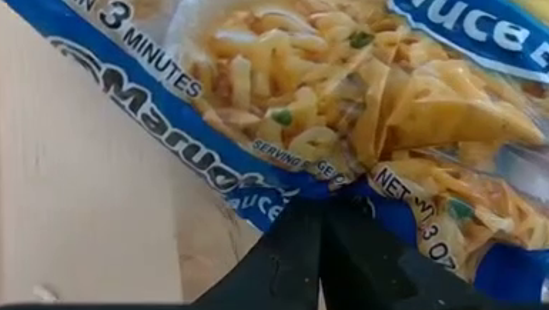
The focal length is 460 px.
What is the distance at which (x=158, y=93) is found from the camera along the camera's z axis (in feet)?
0.288

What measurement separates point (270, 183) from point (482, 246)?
1.68 inches

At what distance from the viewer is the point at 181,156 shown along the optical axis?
95mm

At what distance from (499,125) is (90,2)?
3.01 inches

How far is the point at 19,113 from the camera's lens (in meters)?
0.113

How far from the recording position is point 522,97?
3.30 inches

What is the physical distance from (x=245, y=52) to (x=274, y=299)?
4.4cm

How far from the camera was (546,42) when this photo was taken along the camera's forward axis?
80mm

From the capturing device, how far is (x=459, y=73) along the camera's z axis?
8.3 cm

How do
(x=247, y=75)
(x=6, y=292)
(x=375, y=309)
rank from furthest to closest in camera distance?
(x=6, y=292)
(x=247, y=75)
(x=375, y=309)

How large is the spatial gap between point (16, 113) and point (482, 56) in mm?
106

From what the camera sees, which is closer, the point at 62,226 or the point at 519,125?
the point at 519,125

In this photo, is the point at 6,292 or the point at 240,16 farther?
the point at 6,292

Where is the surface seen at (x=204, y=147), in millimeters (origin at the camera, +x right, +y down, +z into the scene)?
(-14, -2, 93)

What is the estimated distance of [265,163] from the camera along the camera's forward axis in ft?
0.303

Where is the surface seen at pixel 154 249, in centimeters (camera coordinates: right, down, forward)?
(-2.9, 2.3, 11.4)

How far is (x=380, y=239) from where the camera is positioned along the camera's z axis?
3.07 inches

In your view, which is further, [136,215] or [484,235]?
[136,215]

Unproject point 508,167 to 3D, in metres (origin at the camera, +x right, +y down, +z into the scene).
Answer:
(0.044, 0.002, 0.087)

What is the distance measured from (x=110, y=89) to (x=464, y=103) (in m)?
0.065

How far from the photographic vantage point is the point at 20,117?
113 millimetres

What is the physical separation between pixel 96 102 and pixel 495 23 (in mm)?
91

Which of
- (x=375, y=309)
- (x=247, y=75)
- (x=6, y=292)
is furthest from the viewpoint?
(x=6, y=292)
